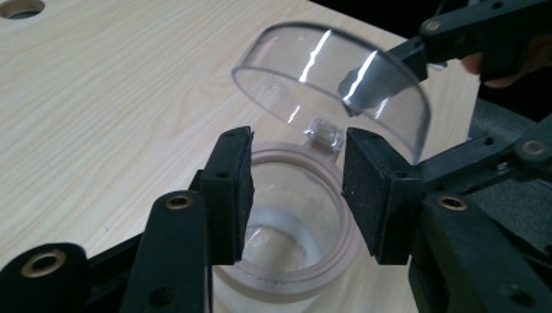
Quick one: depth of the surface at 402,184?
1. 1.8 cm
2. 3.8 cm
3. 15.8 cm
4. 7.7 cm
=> 4
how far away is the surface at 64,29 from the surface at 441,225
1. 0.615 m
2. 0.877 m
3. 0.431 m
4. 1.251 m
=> 3
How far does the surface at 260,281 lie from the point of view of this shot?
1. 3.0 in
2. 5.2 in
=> 2
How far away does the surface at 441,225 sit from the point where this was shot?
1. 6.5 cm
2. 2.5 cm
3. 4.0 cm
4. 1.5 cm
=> 1
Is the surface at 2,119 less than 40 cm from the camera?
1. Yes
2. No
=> 1
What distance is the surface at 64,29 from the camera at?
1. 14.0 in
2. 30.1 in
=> 1
